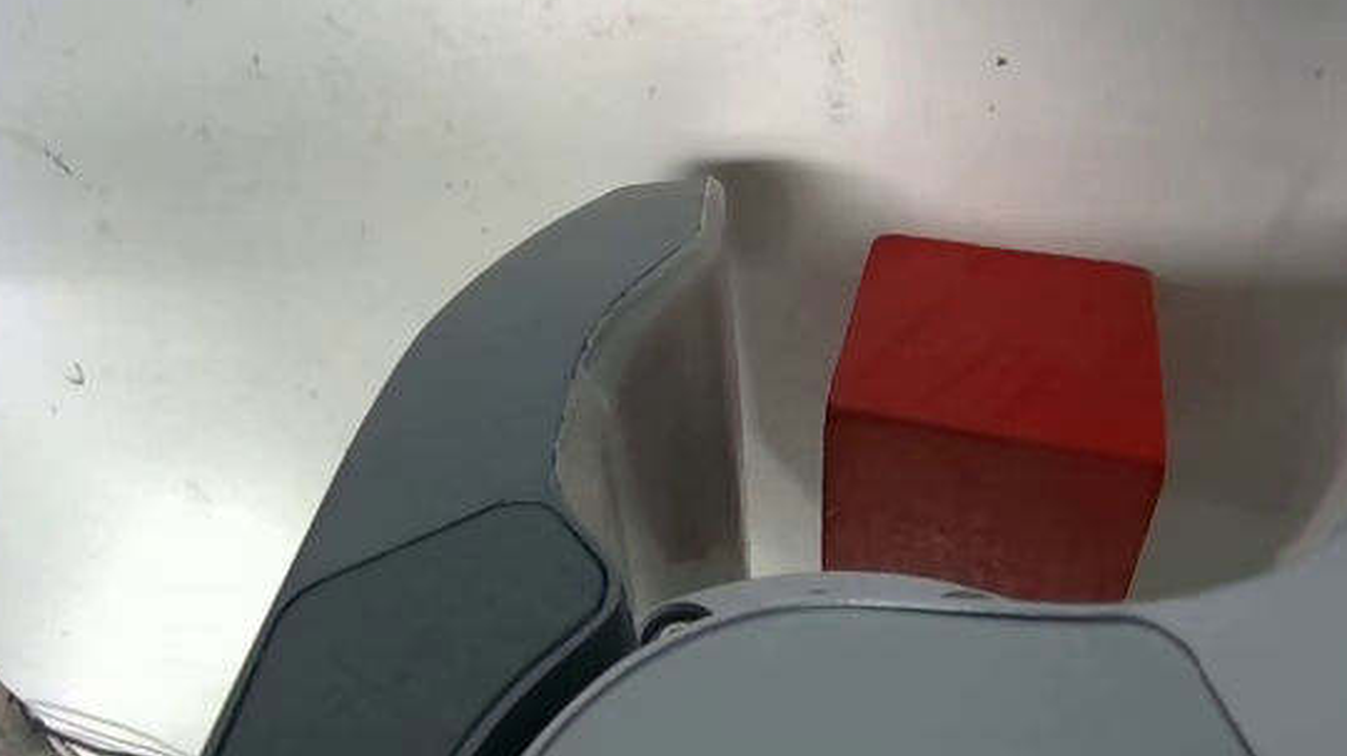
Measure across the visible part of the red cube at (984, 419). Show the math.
Actual size ~ 4.0 cm
Edge pixels: (828, 400), (1162, 442)
Size in the image = sqrt((1162 - 828)**2 + (442 - 400)**2) = 337 px
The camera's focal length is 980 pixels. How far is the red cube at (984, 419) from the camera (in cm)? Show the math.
Distance from the camera = focal length * actual size / size in the image = 980 * 4.0 / 337 = 11.6 cm
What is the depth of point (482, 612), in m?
0.07
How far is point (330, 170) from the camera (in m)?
0.18
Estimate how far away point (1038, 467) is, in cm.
11.6
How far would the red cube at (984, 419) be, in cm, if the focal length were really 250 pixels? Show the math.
Distance from the camera = focal length * actual size / size in the image = 250 * 4.0 / 337 = 3.0 cm
